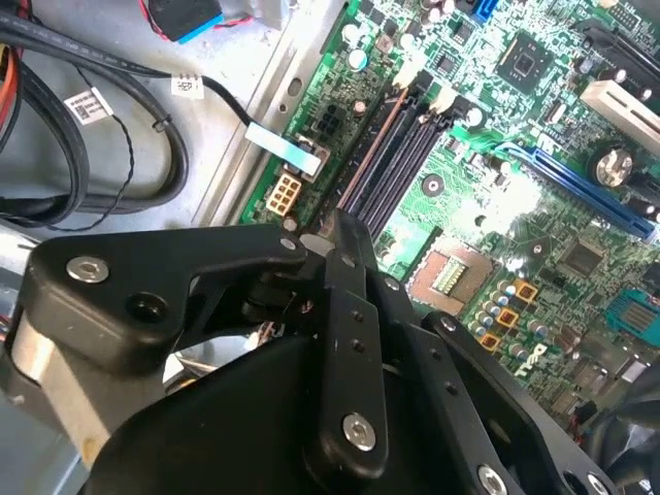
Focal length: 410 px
Input: Looking at this photo, what's the depth of the spot at pixel (56, 208)? Answer in centimeters.
Output: approximately 18.5 cm
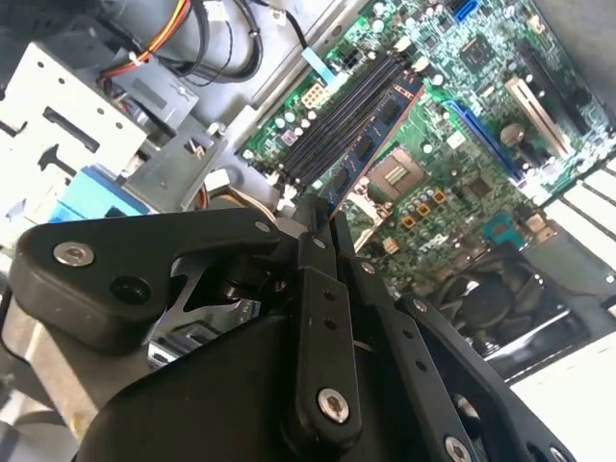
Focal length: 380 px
Input: Looking at this photo, what's the depth of the spot at pixel (264, 256)? Answer in centimeters.
Output: approximately 10.5 cm
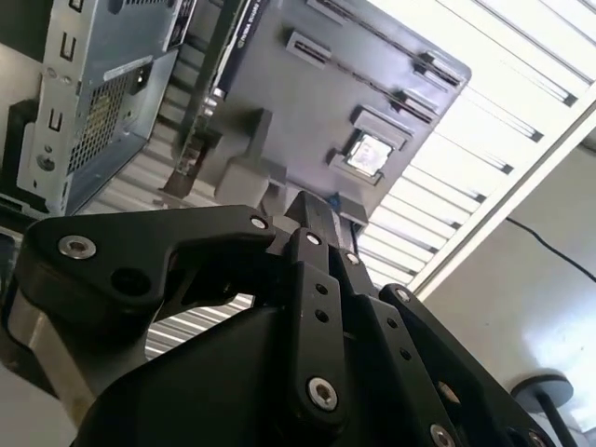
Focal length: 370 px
Input: Looking at this photo, what's the depth of the spot at pixel (570, 213)? Answer in centimeters.
Output: approximately 73.1 cm
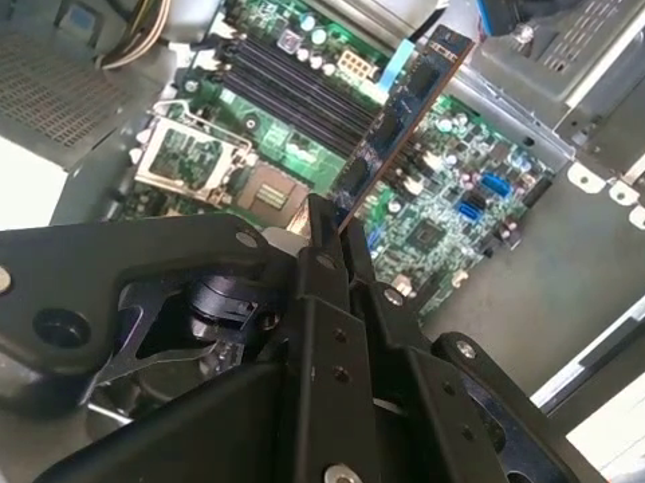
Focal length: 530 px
Input: Looking at this photo, what's the depth of the spot at pixel (551, 384)? Answer in centimeters.
Output: approximately 25.7 cm
